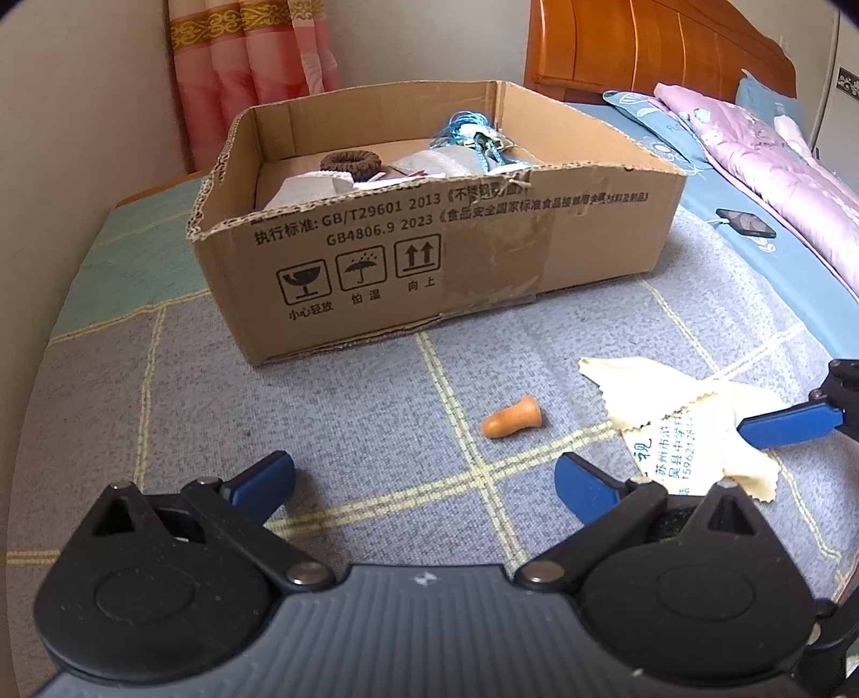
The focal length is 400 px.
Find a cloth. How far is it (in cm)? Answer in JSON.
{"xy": [678, 422], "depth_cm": 14.2}
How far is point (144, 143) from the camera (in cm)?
40.2
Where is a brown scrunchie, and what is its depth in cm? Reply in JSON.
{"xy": [362, 163], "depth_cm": 26.7}
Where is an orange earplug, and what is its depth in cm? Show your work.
Pixel: (523, 415)
Endpoints: (482, 425), (539, 409)
Size in pixels = sqrt((539 - 482)**2 + (425 - 409)**2) = 59 px
Physical size ~ 2.4 cm
Distance from the camera = focal length * physical size / size in pixels = 400 * 2.4 / 59 = 16.3 cm
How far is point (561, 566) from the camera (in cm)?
5.7
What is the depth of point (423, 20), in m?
0.831
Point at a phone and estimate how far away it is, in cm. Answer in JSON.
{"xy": [747, 224], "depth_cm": 53.8}
